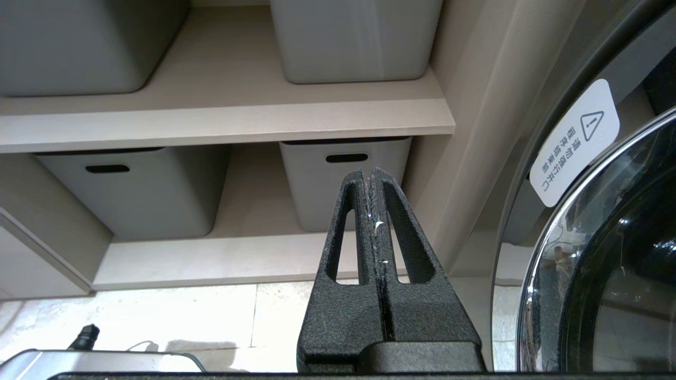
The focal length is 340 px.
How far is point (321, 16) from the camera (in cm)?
43.8
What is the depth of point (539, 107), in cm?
30.5
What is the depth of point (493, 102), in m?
0.361
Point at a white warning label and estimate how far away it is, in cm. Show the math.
Location: (575, 139)
Edge pixels: (534, 190), (613, 99)
Span in the image = sqrt((613 - 534)^2 + (190 - 99)^2) = 121 px
Real span ≈ 8.4 cm
Depth = focal length * real span / span in the image = 340 * 8.4 / 121 = 23.6 cm
